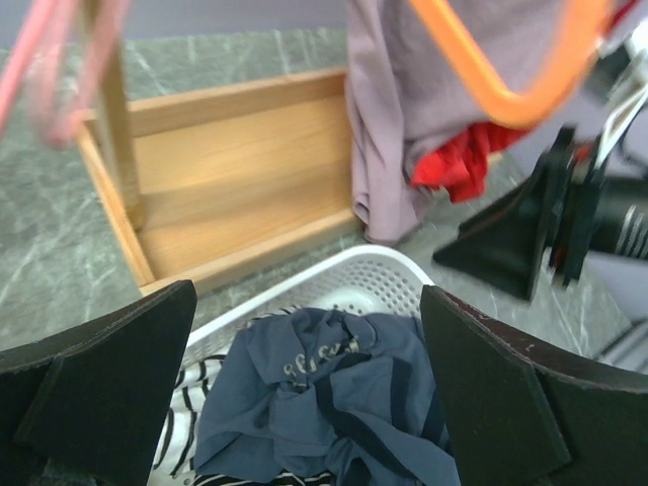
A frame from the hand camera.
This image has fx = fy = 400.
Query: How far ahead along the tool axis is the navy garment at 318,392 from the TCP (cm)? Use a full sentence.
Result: Ignoring sideways offset, the navy garment at 318,392 is ahead of the fingertips along the gripper's pointing direction by 3.1 cm.
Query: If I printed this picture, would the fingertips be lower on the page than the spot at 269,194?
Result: Yes.
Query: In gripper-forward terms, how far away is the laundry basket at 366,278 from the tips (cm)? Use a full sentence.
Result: Depth-wise, along the approach, the laundry basket at 366,278 lies in front of the fingers by 19.8 cm.
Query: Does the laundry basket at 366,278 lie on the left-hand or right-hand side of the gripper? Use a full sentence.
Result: The laundry basket at 366,278 is positioned to the gripper's right.
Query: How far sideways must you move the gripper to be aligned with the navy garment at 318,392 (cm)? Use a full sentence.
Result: The side-to-side move that centers the gripper on the navy garment at 318,392 is 0.2 cm right.
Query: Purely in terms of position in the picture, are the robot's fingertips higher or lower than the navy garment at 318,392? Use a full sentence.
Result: In the picture, the robot's fingertips appear higher than the navy garment at 318,392.
